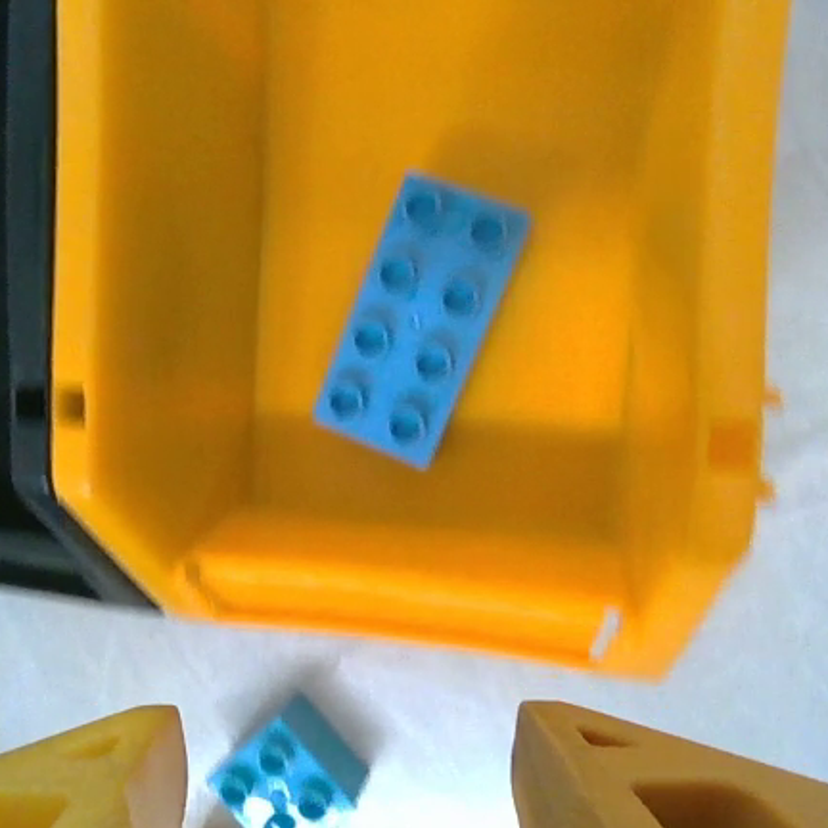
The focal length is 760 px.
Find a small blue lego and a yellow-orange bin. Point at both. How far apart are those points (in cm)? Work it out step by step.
Small blue lego: at (286, 777), depth ≈ 20.4 cm
Yellow-orange bin: at (689, 384), depth ≈ 12.0 cm
Offset in the image plane ≈ 12.0 cm
Depth offset = 20.4 − 12.0 = 8.4 cm
Straight-line distance = √(offset in the image plane² + depth offset²) = √(12.0² + 8.4²) = 14.6 cm
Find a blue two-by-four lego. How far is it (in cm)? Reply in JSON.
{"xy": [420, 321], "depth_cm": 17.8}
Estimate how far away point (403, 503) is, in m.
0.204
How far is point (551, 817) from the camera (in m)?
0.078
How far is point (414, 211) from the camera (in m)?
0.175
